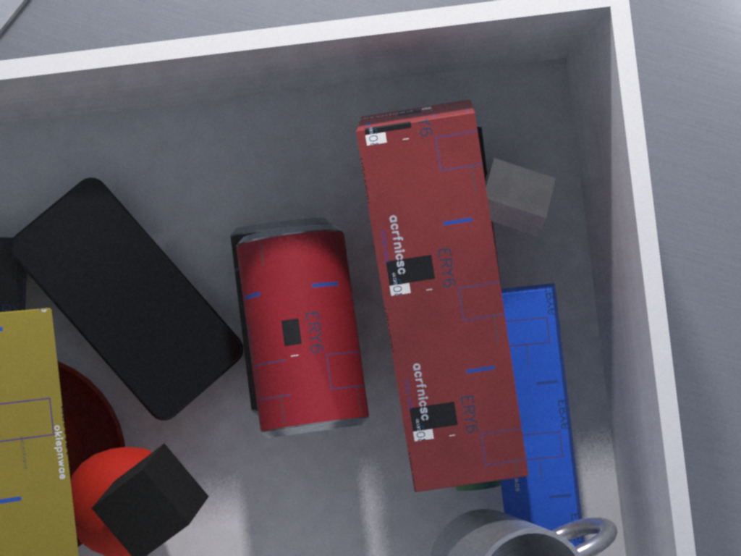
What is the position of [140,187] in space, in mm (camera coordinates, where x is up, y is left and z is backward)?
(60, 153, -1164)

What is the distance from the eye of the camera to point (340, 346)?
1.03 meters

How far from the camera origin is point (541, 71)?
1164mm

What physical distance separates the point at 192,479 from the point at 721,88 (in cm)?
43.7

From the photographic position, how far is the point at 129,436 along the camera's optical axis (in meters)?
1.16

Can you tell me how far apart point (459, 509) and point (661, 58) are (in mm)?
330

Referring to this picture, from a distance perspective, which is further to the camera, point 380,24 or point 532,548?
point 532,548

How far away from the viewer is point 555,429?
107.2cm

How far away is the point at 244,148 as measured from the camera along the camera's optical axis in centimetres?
116.4

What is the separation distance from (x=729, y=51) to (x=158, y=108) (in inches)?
15.08

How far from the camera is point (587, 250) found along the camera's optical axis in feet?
3.82

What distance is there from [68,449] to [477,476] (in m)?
0.30

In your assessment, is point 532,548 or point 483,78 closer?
point 532,548

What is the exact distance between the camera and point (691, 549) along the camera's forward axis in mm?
947

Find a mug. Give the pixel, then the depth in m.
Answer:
(503, 527), 1.003 m

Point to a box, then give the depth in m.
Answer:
(442, 295), 0.985 m

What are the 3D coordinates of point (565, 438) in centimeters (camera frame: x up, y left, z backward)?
(-9.8, -12.0, -107.1)

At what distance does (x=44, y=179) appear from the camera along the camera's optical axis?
3.820ft

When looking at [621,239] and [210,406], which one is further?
[210,406]
